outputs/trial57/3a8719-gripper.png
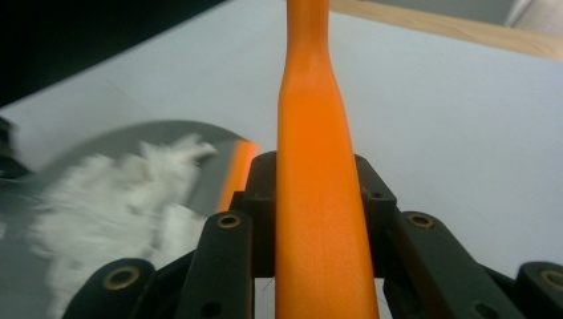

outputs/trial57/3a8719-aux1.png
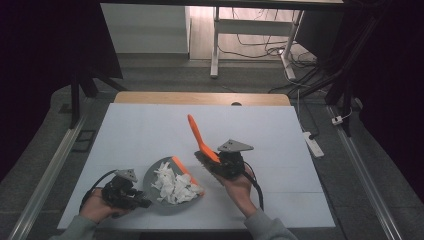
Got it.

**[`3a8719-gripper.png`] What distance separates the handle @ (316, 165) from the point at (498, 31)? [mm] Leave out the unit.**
428

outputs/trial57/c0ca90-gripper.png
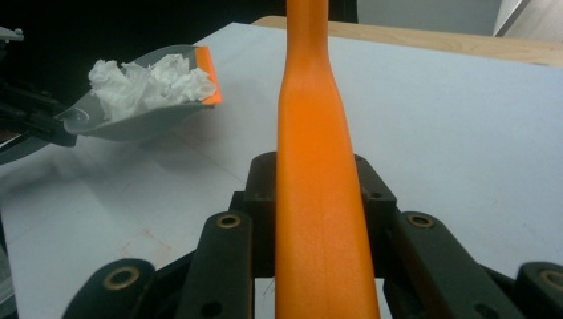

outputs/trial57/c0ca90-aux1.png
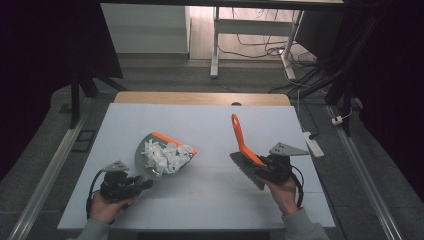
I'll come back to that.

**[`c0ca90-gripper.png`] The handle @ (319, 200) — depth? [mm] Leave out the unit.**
75

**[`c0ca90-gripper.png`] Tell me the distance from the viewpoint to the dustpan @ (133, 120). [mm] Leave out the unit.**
255

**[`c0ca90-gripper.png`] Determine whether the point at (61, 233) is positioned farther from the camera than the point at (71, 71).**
no

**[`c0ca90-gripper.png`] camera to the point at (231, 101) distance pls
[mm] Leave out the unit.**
392

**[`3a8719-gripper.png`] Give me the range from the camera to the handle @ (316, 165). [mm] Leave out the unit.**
81

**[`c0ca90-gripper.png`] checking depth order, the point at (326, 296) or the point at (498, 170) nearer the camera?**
point at (326, 296)

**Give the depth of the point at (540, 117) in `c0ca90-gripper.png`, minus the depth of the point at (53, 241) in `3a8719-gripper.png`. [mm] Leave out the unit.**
41

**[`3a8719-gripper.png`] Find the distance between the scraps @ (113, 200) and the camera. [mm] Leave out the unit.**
237

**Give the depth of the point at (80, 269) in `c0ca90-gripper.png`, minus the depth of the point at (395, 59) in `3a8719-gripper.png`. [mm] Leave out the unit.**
-75

